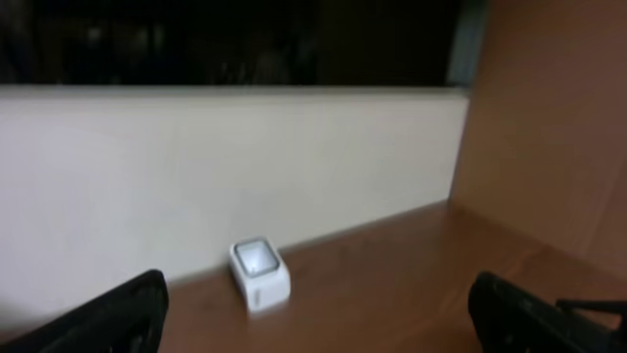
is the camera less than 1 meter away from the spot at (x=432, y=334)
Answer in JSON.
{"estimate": true}
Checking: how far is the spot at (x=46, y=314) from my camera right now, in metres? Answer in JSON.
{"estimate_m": 0.529}
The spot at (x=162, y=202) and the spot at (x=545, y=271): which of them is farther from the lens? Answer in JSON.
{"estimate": "spot at (x=545, y=271)"}
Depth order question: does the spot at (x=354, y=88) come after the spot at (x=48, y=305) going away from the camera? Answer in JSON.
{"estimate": true}
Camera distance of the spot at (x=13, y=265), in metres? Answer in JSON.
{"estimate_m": 0.482}
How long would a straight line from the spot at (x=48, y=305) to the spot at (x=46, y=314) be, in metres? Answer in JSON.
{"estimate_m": 0.016}
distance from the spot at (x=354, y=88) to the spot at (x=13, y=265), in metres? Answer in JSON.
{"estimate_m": 0.734}
